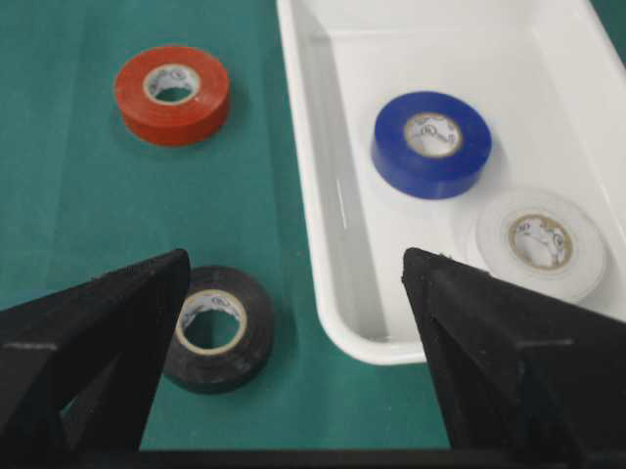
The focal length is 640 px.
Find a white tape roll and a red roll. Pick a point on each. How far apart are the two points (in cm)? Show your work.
White tape roll: at (538, 241), depth ≈ 36.4 cm
Red roll: at (186, 121), depth ≈ 38.8 cm
Offset across the image ≈ 21.9 cm
Depth offset = 38.8 - 36.4 = 2.4 cm
Straight-line distance = sqrt(offset across the image^2 + depth offset^2) = sqrt(21.9^2 + 2.4^2) = 22.0 cm
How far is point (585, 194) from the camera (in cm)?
39.9
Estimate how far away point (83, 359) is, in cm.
9.7
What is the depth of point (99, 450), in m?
0.11
